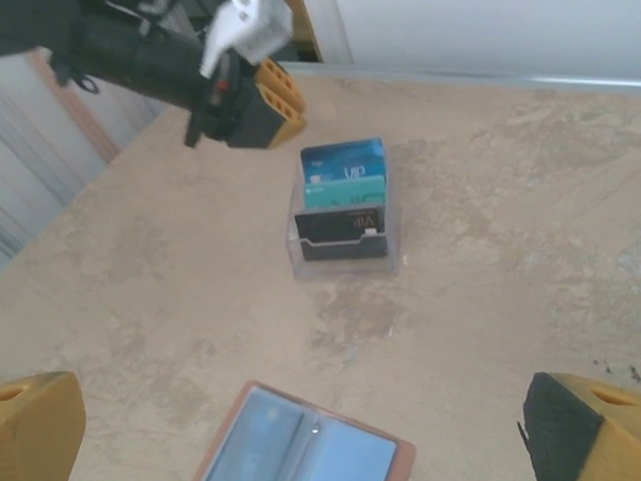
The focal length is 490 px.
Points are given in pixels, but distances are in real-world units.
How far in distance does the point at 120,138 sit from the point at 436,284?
653mm

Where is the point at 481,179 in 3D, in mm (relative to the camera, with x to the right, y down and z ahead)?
(172, -66, 524)

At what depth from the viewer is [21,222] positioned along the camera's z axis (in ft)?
2.455

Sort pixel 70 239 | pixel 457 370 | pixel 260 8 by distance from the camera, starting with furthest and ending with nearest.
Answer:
pixel 70 239 > pixel 457 370 > pixel 260 8

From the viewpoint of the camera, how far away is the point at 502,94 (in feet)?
1.975

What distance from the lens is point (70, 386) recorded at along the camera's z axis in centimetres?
9.0

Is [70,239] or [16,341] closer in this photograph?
[16,341]

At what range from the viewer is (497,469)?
0.349 m

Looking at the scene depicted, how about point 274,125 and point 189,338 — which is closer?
point 274,125

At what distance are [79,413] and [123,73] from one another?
32.1 cm

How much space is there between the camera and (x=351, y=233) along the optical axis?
480 millimetres

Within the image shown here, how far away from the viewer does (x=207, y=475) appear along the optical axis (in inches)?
15.54

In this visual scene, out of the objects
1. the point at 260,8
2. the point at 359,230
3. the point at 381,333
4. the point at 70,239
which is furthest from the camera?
the point at 70,239

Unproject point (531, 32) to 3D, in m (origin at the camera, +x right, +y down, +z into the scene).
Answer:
(0.281, -0.277, 0.643)

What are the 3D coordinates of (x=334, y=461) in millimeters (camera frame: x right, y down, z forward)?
(11, 169, 378)

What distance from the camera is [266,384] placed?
0.443 metres

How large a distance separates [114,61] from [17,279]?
44.7 cm

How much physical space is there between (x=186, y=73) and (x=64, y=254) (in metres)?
0.410

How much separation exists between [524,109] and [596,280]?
0.247m

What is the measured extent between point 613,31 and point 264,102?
1.554 feet

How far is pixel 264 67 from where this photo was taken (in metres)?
0.405

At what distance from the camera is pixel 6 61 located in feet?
2.217

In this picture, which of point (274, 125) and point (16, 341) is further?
point (16, 341)
